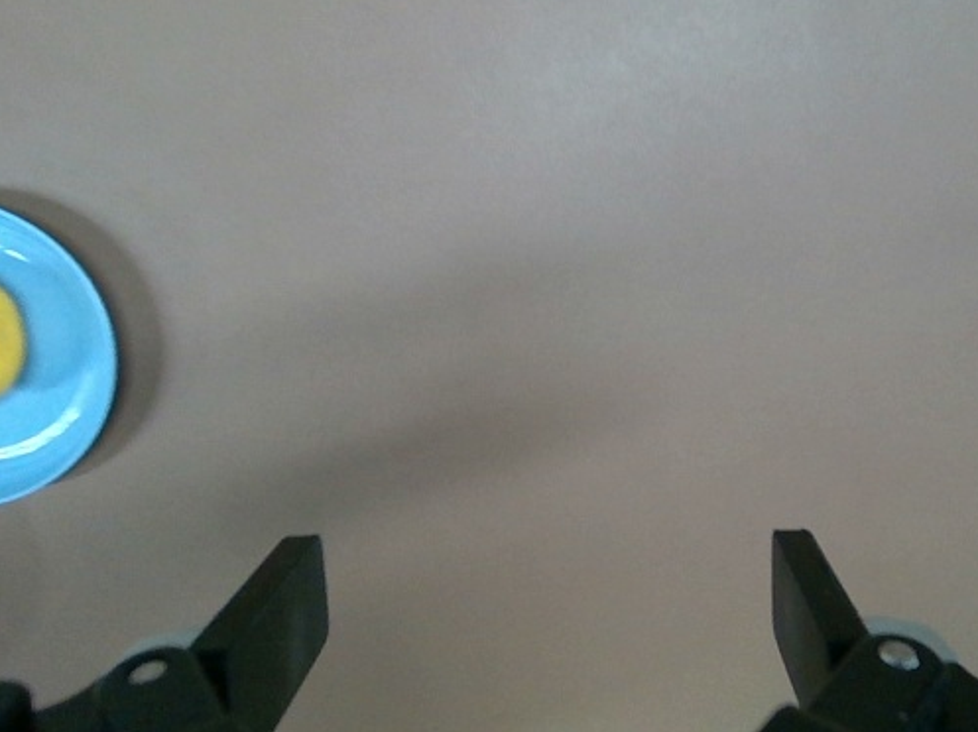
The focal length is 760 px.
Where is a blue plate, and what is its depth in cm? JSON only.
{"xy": [73, 382], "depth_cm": 48.4}
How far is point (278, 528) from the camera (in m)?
0.519
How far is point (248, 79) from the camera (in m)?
0.477
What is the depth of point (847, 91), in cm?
50.5
